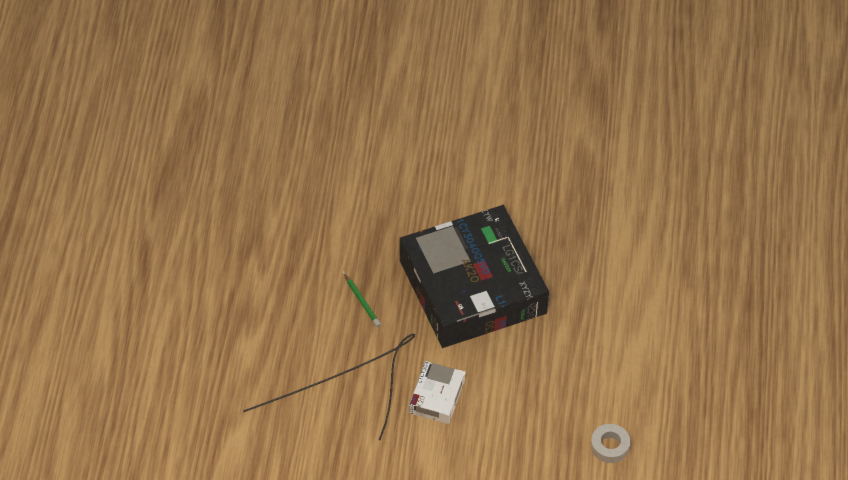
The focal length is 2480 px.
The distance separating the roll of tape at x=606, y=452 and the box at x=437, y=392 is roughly 0.3 m.
